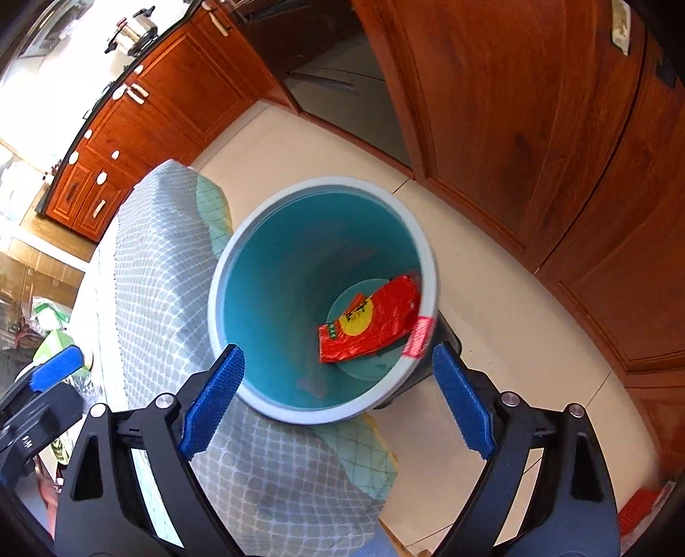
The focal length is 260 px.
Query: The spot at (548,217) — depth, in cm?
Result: That's 29.3 centimetres.
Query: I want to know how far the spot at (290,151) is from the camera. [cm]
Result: 97.3 centimetres, roughly.
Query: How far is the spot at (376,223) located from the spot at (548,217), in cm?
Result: Roughly 27.5 centimetres in a straight line.
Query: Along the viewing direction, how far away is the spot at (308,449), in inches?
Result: Its depth is about 7.8 inches.
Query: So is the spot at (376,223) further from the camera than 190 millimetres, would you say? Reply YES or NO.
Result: YES
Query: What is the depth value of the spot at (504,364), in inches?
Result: Its depth is about 18.7 inches.
